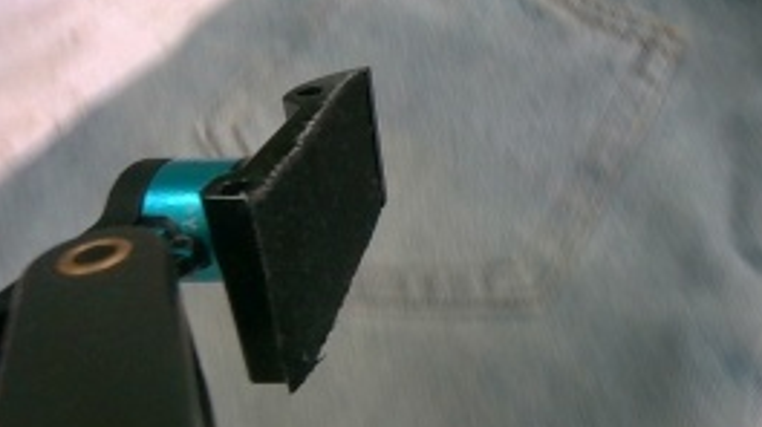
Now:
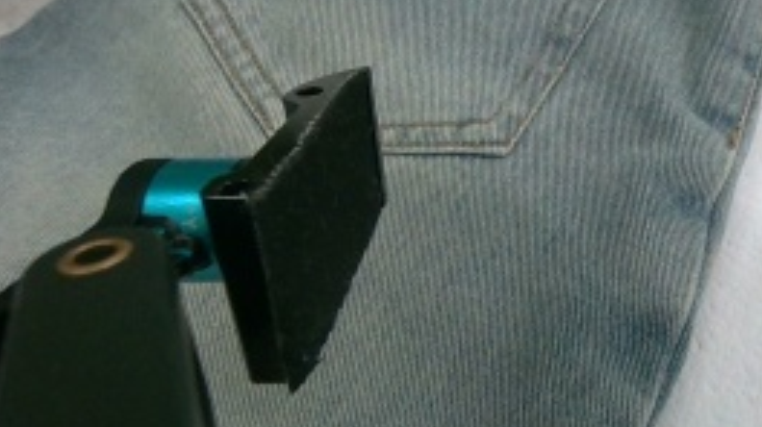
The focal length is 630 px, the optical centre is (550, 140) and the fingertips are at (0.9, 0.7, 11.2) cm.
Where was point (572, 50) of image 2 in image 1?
[610, 185]
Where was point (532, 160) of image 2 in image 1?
[567, 309]
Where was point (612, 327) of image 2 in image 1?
out of view
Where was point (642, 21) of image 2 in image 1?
[683, 151]
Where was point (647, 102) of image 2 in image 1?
[690, 244]
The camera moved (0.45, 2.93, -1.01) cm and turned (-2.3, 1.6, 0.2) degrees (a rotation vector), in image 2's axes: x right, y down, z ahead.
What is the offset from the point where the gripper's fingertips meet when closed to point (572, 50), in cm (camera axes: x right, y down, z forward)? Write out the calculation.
Match in image 1: (610, 185)
Lens distortion: small
Corrected for the turn = (610, 185) rotated by (2.3, -1.6, -0.2) degrees = (592, 159)
Parallax in y = 159 - 50 = 109 px
Pixels from centre = 159 - 140 = 19 px
Depth = (focal length * move down - pixels from centre * move ahead) / parallax = (630 * 2.93 - 19 * (-1.01)) / 109 = (1845.9 - (-19.19)) / 109 = 1865.09 / 109 = 17.1 cm
Right of the camera = (x - centre x) * depth / focal length = (572 - 550) * 17.1 / 630 = 0.6 cm
Down from the camera = (y - centre y) * depth / focal length = (50 - 140) * 17.1 / 630 = -2.4 cm
Offset = (right, down, depth) - fingertips = (0.6, -2.4, 17.1) - (0.9, 0.7, 11.2) = (-0.3, -3.1, 5.9) cm
Would the fingertips close on that exact spot? no
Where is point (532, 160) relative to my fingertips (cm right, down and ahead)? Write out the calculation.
Match in image 1: (567, 309)
Lens distortion: small
Corrected for the turn = (567, 309) rotated by (2.3, -1.6, -0.2) degrees = (550, 282)
Parallax in y = 282 - 160 = 122 px
Pixels from centre = 282 - 140 = 142 px
Depth = (focal length * move down - pixels from centre * move ahead) / parallax = (630 * 2.93 - 142 * (-1.01)) / 122 = (1845.9 - (-143.42)) / 122 = 1989.32 / 122 = 16.3 cm
Right of the camera = (x - centre x) * depth / focal length = (532 - 550) * 16.3 / 630 = -0.5 cm
Down from the camera = (y - centre y) * depth / focal length = (160 - 140) * 16.3 / 630 = 0.5 cm
Offset = (right, down, depth) - fingertips = (-0.5, 0.5, 16.3) - (0.9, 0.7, 11.2) = (-1.4, -0.2, 5.1) cm
Would the fingertips close on that exact spot? no
